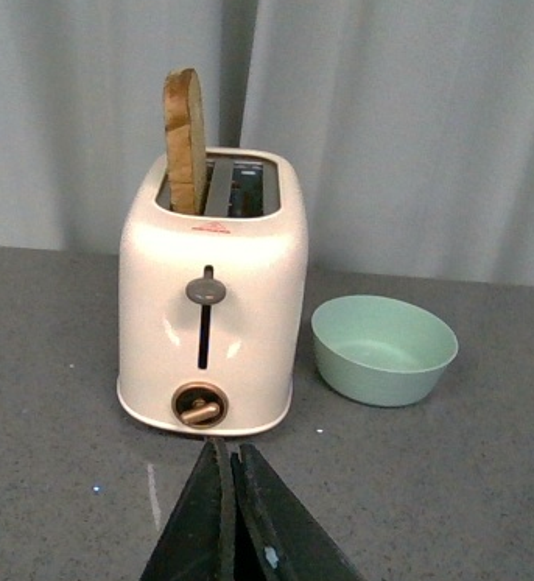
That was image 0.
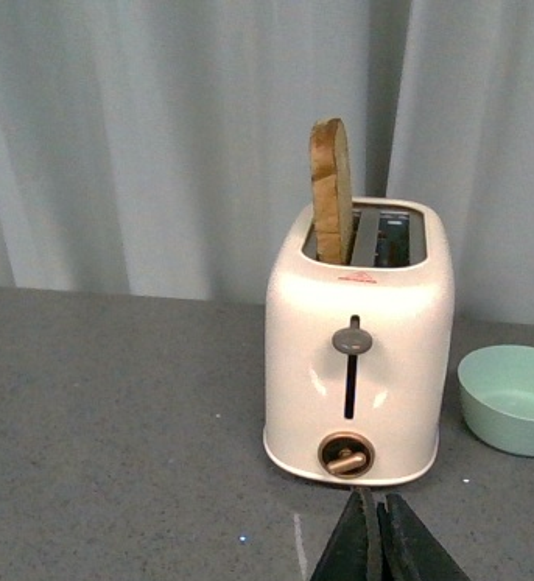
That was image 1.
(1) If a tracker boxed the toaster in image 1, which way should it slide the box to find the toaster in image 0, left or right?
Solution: Left.
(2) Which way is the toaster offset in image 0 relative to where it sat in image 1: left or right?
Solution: Left.
